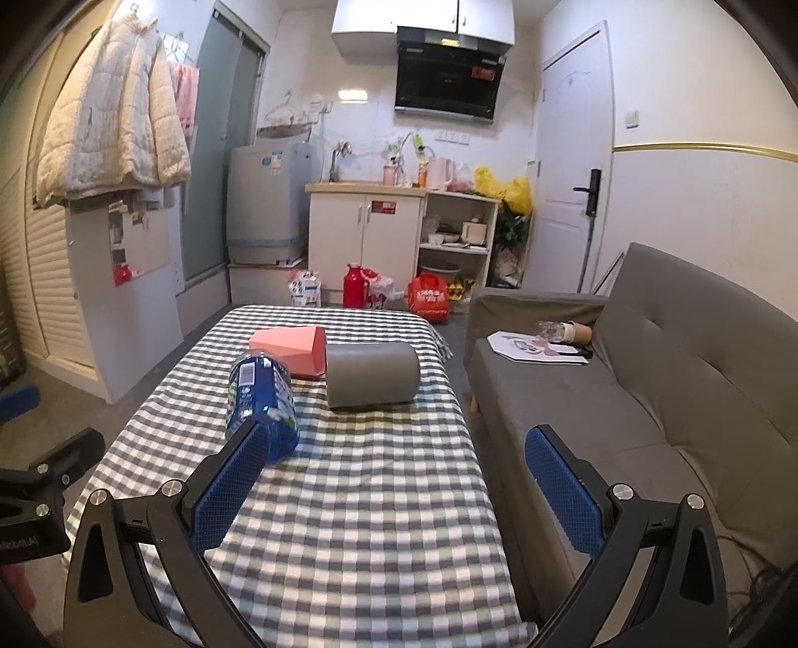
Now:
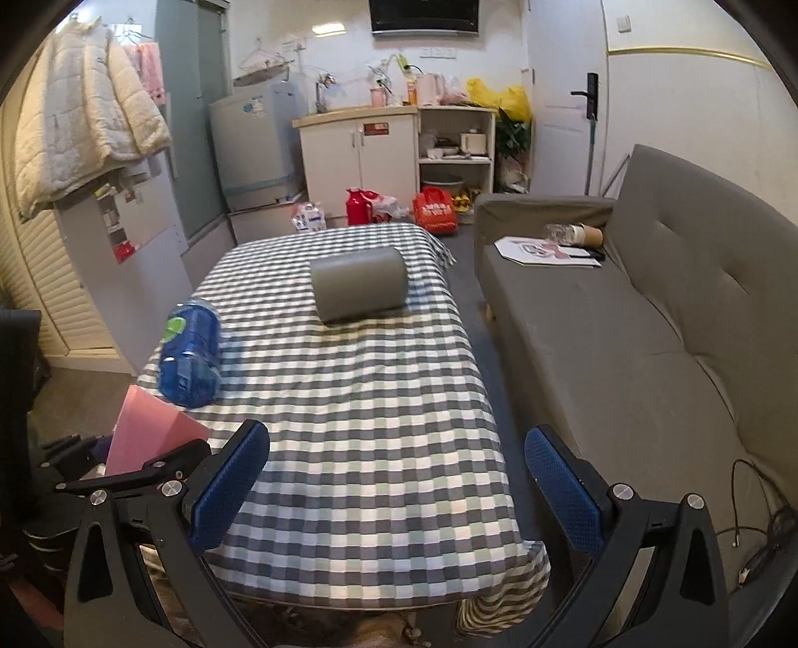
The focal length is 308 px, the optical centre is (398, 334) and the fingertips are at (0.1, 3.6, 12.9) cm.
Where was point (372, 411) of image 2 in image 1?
[382, 505]
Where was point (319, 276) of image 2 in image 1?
[333, 363]
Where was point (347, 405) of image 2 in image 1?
[356, 496]
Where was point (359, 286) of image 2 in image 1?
[374, 379]
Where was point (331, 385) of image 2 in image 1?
[339, 474]
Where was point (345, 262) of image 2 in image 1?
[361, 352]
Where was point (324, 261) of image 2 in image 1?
[340, 348]
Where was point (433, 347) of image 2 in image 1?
[440, 446]
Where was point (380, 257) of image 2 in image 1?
[395, 352]
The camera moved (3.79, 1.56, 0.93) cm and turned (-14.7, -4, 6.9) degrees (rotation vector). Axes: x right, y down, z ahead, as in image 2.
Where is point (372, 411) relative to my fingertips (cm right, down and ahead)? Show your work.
Match in image 1: (382, 505)
Lens distortion: large, but it mostly cancels out here
Corrected for the turn = (382, 505) rotated by (14.7, 4, -6.9) degrees = (418, 412)
Shift in x = 418 - 372 = 46 px
Pixels from centre = 418 - 398 = 20 px
Depth = (focal length * move right - pixels from centre * move ahead) / shift = (308 * 3.79 - 20 * 0.93) / 46 = (1167.32 - 18.6) / 46 = 1148.72 / 46 = 25.0 cm
Right of the camera: about -2.2 cm
Down from the camera: about 6.4 cm
From the fingertips = (right, down, depth) - fingertips = (-2.2, 6.4, 25.0) - (0.1, 3.6, 12.9) = (-2.3, 2.8, 12.1) cm
Would closing now pinch that exact spot? no
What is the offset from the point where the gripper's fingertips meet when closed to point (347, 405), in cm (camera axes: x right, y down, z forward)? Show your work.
Match in image 1: (356, 496)
Lens distortion: large, but it mostly cancels out here
Corrected for the turn = (356, 496) rotated by (14.7, 4, -6.9) degrees = (394, 407)
Shift in x = 394 - 347 = 47 px
Pixels from centre = 394 - 398 = -4 px
Depth = (focal length * move right - pixels from centre * move ahead) / shift = (308 * 3.79 - (-4) * 0.93) / 47 = (1167.32 - (-3.72)) / 47 = 1171.04 / 47 = 24.9 cm
Right of the camera: about -4.3 cm
Down from the camera: about 5.9 cm
From the fingertips = (right, down, depth) - fingertips = (-4.3, 5.9, 24.9) - (0.1, 3.6, 12.9) = (-4.4, 2.3, 12.0) cm
Would closing now pinch that exact spot? no
